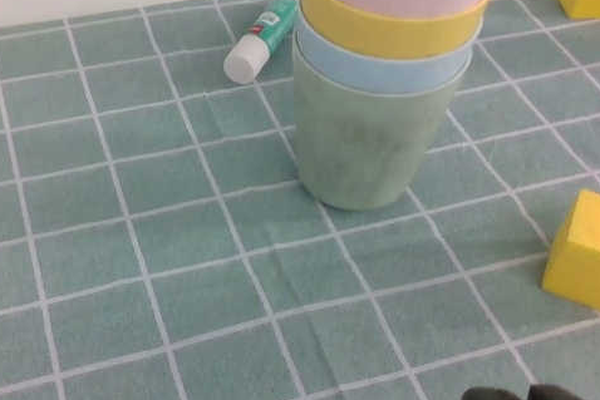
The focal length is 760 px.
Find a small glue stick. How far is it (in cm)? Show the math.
Position in the image: (246, 59)
Edge pixels: (254, 24), (279, 43)
Size in the image = √((279 − 254)² + (43 − 24)²) = 31 px
Actual size ≈ 1.9 cm
Depth = focal length × actual size ÷ size in the image = 760 × 1.9 ÷ 31 = 46.6 cm
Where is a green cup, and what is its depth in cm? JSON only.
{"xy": [364, 142], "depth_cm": 34.1}
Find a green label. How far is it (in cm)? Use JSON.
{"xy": [278, 19], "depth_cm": 47.2}
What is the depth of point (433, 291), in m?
0.359
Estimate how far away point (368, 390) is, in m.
0.324
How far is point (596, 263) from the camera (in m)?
0.335
